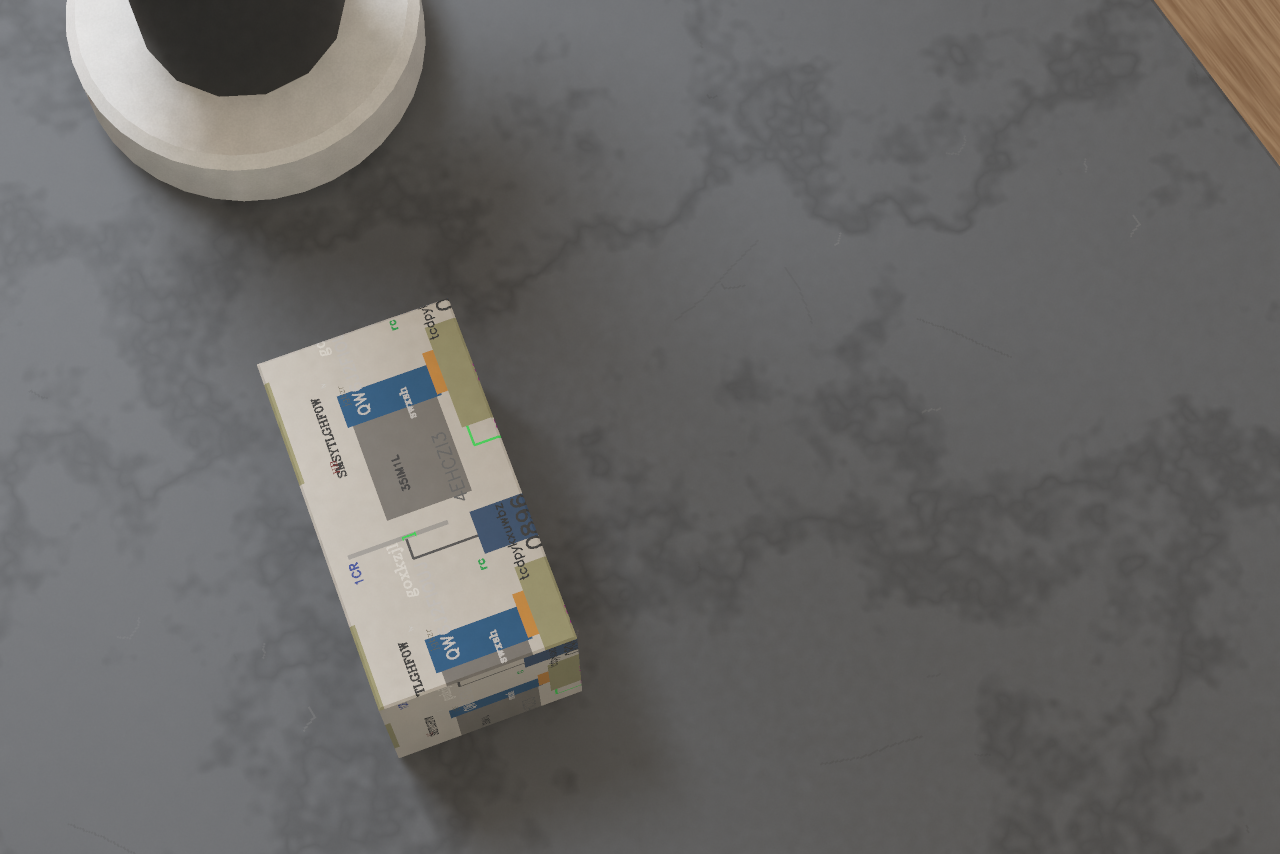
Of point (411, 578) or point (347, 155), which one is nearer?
point (411, 578)

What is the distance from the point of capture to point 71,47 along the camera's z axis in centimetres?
96.6

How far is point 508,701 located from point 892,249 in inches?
8.60

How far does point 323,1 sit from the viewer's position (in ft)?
3.063

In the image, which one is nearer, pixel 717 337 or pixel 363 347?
pixel 363 347

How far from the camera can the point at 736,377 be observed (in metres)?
0.961

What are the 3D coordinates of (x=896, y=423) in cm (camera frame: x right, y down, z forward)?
(9.0, -0.1, 95.5)

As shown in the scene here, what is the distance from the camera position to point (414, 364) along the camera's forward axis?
88.3 cm

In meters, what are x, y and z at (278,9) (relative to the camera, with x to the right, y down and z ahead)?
(-0.121, -0.139, 0.909)

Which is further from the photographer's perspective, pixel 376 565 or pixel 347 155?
pixel 347 155

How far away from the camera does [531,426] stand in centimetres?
95.5

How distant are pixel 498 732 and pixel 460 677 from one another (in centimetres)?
7.5

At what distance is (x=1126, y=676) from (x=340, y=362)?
0.287 metres

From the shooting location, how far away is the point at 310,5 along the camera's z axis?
926mm

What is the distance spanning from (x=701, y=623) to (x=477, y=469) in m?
0.109

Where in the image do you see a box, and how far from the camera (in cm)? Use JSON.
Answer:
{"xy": [423, 527], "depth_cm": 86.6}

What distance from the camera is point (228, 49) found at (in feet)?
3.028

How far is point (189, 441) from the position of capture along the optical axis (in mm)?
953
